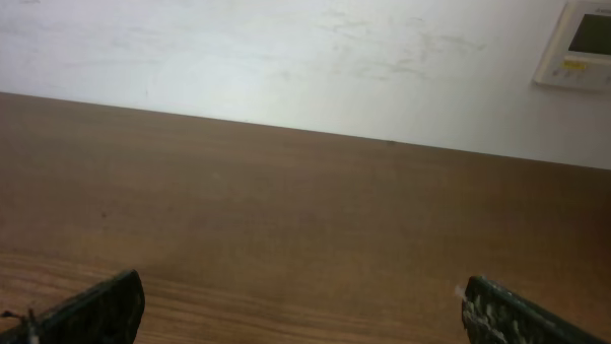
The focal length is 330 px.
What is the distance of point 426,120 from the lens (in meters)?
0.599

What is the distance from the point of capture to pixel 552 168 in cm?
59.0

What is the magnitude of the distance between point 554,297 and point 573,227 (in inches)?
6.48

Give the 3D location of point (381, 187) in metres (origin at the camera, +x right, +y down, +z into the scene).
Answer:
(0.110, 0.022, 0.478)

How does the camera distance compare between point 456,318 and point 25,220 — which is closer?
point 456,318

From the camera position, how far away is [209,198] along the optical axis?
1.355 ft

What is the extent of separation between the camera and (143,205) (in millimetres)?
388

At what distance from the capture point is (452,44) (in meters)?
0.533

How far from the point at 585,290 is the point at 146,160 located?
0.557 meters

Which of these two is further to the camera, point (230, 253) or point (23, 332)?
point (230, 253)

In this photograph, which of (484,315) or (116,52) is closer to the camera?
(484,315)

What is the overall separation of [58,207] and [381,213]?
380 mm

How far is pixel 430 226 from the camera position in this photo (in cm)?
40.8

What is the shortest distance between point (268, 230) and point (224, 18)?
378 mm

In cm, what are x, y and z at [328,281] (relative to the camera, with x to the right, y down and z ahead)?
(2.2, 10.6, 31.8)

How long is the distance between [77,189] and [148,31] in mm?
312

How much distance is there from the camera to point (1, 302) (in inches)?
10.43

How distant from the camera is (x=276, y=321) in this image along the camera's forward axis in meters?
0.276

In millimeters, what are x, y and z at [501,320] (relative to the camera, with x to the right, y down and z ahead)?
(46, 35, 77)

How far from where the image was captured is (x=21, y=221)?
345mm

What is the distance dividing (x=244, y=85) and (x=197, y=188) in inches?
9.72

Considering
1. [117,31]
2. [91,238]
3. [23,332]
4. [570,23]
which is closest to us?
[23,332]

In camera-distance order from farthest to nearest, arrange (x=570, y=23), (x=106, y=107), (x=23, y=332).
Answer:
(x=106, y=107) → (x=570, y=23) → (x=23, y=332)
